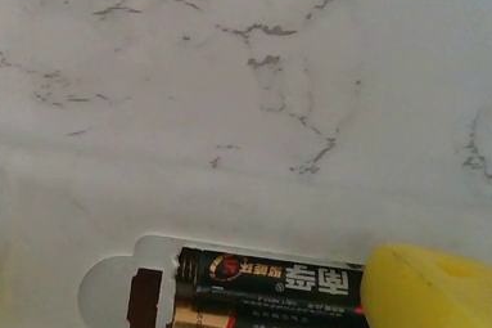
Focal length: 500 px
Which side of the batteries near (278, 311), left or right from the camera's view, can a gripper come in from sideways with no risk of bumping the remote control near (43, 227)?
right

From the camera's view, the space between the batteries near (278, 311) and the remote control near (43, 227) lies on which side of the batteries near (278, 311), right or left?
left

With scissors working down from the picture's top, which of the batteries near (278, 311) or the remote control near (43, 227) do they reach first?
the remote control

